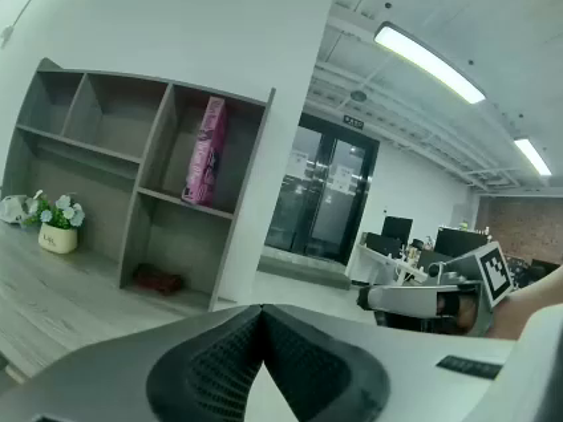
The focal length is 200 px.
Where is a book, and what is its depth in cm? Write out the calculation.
Location: (206, 151)
Opposite edges: (196, 203), (217, 97)
Size in pixels = √((217 - 196)² + (203 - 97)²) = 108 px
Physical size ≈ 24.2 cm
Depth = focal length × physical size / size in pixels = 200 × 24.2 / 108 = 44.8 cm
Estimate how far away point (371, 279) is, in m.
3.405
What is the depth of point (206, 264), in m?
0.587
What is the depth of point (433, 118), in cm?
229.3
